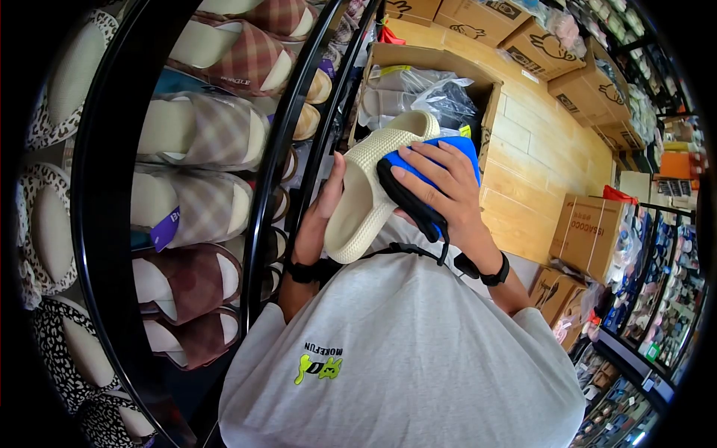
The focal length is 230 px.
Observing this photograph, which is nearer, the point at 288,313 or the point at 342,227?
the point at 342,227

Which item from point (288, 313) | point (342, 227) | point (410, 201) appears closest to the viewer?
point (410, 201)

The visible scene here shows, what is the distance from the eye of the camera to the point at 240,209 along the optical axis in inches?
11.64

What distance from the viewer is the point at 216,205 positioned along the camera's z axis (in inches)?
9.19

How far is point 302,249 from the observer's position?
0.374 m

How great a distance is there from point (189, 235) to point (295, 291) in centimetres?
22.3

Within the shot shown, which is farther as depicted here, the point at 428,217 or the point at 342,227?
the point at 342,227

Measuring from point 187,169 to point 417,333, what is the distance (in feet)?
1.164

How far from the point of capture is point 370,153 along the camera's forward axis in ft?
0.861

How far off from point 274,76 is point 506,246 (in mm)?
1815

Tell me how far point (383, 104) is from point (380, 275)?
58.4 centimetres

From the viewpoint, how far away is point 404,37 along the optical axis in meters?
1.468

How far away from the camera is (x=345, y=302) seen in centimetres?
28.8

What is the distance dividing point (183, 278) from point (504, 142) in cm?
191.3

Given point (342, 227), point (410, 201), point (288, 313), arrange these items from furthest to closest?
1. point (288, 313)
2. point (342, 227)
3. point (410, 201)

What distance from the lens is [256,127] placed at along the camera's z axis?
0.277m

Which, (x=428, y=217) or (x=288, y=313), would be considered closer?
(x=428, y=217)

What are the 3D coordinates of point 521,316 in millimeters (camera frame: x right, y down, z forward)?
(284, 167, 324)

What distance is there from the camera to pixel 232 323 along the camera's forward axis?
0.336m

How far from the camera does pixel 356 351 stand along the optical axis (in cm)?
21.7

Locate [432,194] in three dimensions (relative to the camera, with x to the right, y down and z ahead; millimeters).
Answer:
(71, -33, 236)

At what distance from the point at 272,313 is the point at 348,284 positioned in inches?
5.48

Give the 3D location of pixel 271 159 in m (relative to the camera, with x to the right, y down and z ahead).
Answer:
(-0.131, -0.091, 0.290)
